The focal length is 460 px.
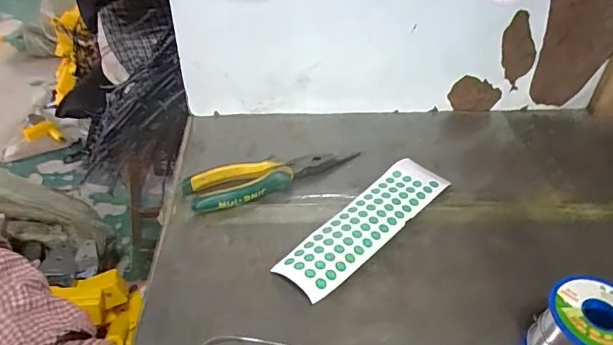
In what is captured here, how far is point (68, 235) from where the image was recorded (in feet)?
3.298

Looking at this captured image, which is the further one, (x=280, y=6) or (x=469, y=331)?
(x=280, y=6)

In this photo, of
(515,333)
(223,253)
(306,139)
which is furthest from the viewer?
(306,139)

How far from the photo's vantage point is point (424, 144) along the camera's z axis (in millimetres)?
579

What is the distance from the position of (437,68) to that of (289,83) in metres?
0.187

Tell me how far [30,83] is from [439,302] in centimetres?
224.8

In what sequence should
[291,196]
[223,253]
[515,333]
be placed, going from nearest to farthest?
1. [515,333]
2. [223,253]
3. [291,196]

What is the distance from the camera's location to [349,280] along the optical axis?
405mm

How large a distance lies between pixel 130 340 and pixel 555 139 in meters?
0.530

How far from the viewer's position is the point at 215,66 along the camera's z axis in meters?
0.565

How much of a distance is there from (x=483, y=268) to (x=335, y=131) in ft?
0.774

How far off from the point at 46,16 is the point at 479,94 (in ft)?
7.366

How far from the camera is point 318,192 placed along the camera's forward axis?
496 mm

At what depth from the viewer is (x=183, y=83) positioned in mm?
577

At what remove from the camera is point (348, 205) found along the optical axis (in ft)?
1.554

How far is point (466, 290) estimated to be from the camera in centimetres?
40.6

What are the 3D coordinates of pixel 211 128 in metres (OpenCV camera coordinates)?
(-0.120, -0.056, 0.587)

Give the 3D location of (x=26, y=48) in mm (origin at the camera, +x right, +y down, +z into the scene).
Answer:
(-1486, -660, 2454)

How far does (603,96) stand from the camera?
60.5 centimetres

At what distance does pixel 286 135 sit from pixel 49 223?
72.1cm

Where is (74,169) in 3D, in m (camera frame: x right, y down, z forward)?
(-0.865, -0.010, 1.726)

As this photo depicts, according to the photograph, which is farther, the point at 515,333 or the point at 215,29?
the point at 215,29

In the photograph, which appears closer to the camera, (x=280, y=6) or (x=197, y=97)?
(x=280, y=6)
